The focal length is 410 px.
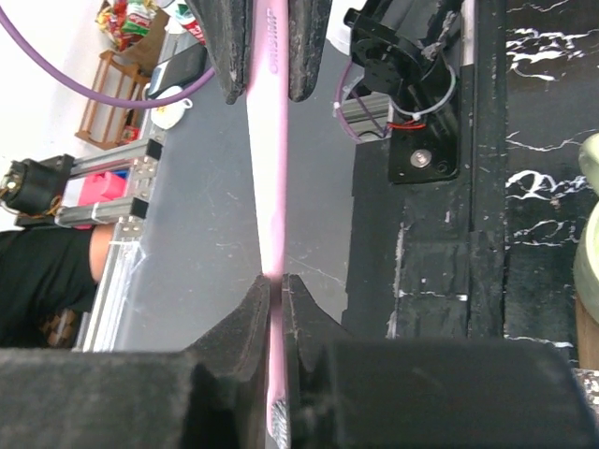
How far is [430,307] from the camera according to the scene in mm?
371

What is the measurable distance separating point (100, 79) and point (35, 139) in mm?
507

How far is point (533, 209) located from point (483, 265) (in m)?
0.062

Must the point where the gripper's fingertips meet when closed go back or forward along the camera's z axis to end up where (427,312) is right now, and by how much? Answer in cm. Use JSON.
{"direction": "forward", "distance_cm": 22.3}

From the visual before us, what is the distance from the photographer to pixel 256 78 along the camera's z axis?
0.397 feet

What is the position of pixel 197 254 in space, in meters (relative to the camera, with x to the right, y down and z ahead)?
(-0.143, 0.043, 0.564)

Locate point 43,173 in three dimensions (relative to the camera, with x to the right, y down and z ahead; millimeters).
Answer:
(-526, -105, 808)

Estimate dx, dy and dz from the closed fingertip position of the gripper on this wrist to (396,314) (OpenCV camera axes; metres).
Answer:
(0.104, 0.066, 0.234)

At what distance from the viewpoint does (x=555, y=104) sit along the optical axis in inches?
14.37

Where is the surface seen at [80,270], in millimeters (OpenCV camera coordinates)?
(-481, 102, 869)

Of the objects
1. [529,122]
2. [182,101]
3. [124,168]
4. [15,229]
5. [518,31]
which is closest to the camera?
[529,122]

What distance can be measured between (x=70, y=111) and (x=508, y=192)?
2254 millimetres

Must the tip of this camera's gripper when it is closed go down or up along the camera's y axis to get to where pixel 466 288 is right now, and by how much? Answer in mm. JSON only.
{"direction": "down", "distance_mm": 37}

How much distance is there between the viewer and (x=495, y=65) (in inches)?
16.13

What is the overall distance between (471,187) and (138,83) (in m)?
2.369

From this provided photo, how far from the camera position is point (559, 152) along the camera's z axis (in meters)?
0.351

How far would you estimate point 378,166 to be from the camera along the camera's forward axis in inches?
17.54

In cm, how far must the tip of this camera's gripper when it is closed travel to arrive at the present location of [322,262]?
30.1

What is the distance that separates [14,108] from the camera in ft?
6.069

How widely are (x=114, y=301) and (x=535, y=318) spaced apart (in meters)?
0.584

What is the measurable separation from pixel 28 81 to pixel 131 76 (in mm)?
550

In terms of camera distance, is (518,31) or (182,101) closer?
(518,31)

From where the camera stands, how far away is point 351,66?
515 mm

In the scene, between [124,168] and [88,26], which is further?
[88,26]

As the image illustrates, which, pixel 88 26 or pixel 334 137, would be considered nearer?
pixel 334 137

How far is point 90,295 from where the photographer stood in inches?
35.28

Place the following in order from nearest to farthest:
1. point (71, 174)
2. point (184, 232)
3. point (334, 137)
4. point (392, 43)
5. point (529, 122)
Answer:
point (392, 43)
point (529, 122)
point (334, 137)
point (184, 232)
point (71, 174)
